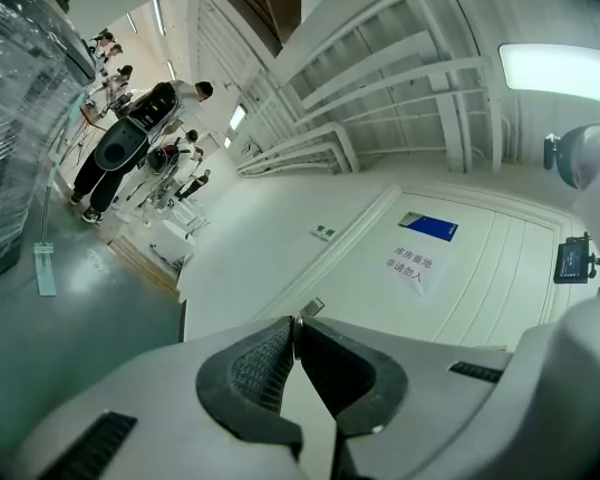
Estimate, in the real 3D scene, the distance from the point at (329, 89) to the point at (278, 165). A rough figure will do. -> 213 cm
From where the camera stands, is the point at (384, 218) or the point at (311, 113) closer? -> the point at (384, 218)
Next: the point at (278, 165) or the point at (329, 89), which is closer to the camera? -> the point at (329, 89)
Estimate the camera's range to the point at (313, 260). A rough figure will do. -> 103 cm
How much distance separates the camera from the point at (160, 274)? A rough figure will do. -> 179 cm
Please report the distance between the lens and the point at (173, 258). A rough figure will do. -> 243 cm
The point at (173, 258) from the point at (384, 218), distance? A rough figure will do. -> 305 cm
